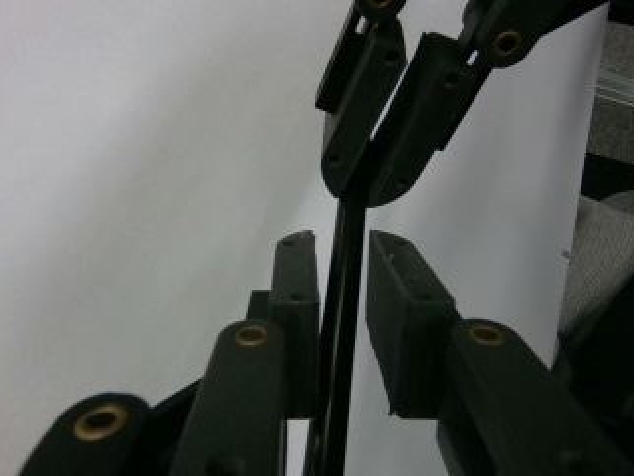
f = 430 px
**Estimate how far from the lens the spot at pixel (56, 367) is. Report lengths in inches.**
About 6.0in

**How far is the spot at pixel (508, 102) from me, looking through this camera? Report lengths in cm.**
About 22.2cm

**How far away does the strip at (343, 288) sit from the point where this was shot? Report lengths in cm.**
About 8.8cm

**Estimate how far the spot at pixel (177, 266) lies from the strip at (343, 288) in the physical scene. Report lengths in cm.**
About 10.6cm

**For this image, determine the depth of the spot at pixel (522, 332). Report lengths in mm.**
About 170mm

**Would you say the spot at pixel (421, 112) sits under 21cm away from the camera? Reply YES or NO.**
YES

